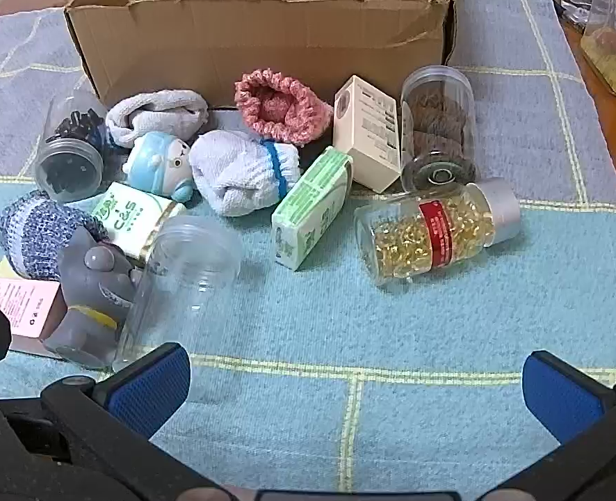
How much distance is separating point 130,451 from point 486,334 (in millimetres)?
248

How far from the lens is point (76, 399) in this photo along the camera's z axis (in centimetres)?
8.3

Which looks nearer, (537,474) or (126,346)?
(537,474)

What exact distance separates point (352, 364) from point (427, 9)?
0.750 feet

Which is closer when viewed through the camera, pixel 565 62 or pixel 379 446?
pixel 379 446

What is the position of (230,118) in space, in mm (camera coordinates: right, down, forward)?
(-64, -106, 407)

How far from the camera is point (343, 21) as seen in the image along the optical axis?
32.3 centimetres

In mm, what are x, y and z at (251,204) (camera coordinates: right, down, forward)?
(-35, -28, 318)

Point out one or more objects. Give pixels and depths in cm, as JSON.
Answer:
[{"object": "cardboard box", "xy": [264, 32], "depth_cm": 33.9}, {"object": "capsule bottle", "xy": [435, 232], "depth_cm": 27.5}, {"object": "checked cloth", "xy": [445, 311], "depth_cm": 29.2}]

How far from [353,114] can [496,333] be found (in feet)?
0.547

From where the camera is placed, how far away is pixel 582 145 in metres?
0.358

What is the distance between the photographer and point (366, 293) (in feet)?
1.001

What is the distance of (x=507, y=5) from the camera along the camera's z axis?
19.11 inches

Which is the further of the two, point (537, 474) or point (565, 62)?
point (565, 62)

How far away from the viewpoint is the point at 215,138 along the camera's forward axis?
323mm

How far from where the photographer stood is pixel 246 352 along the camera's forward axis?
290mm

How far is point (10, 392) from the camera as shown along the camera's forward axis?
0.274 m

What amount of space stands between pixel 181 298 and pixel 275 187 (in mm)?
89
